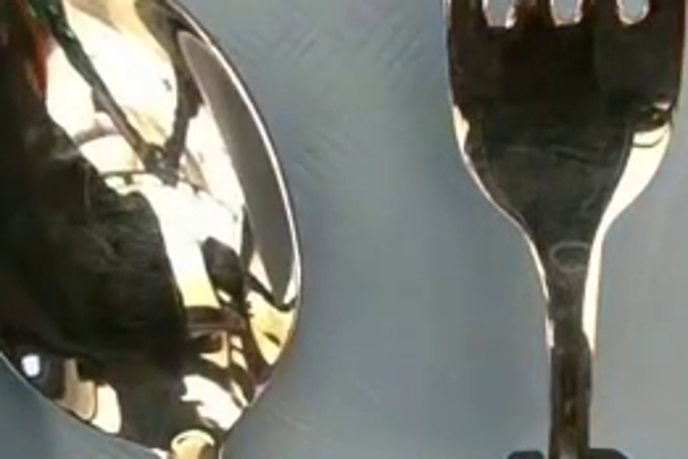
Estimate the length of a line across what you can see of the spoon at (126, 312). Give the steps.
Real size ~ 3.4 cm
Edges: (16, 368), (294, 229)
Size in pixels = sqrt((294 - 16)**2 + (368 - 229)**2) = 311 px
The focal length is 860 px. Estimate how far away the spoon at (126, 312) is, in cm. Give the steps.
Distance from the camera = focal length * real size / size in pixels = 860 * 3.4 / 311 = 9.4 cm
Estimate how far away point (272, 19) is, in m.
0.10
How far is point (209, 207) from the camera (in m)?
0.09
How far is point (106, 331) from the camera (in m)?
0.09
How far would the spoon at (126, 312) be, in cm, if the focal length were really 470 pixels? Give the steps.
Distance from the camera = focal length * real size / size in pixels = 470 * 3.4 / 311 = 5.1 cm
